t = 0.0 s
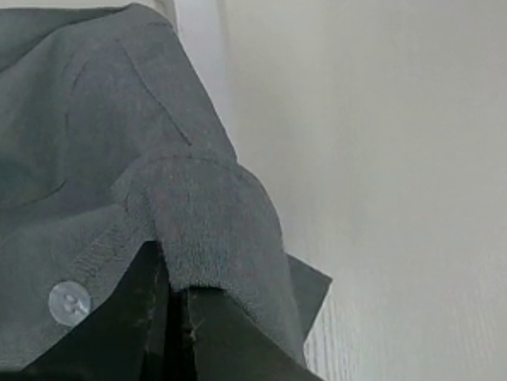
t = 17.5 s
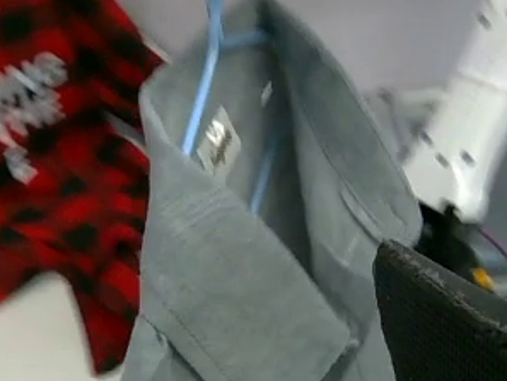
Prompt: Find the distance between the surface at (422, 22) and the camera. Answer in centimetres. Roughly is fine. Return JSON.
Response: {"result_cm": 84}

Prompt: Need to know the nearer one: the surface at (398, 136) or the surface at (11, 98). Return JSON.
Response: {"result": "surface at (11, 98)"}

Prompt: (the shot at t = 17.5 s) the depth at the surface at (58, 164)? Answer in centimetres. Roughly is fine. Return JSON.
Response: {"result_cm": 79}

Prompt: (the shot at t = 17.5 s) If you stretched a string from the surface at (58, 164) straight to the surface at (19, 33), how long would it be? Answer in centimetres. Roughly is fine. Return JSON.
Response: {"result_cm": 18}

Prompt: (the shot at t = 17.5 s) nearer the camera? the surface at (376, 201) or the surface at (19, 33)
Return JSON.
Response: {"result": "surface at (376, 201)"}

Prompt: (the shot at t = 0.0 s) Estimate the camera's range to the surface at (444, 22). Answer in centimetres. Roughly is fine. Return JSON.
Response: {"result_cm": 49}

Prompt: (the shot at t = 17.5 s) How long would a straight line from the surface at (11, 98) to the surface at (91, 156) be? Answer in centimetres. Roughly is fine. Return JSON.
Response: {"result_cm": 15}

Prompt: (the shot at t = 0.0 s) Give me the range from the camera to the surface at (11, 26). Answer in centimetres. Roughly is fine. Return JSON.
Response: {"result_cm": 34}

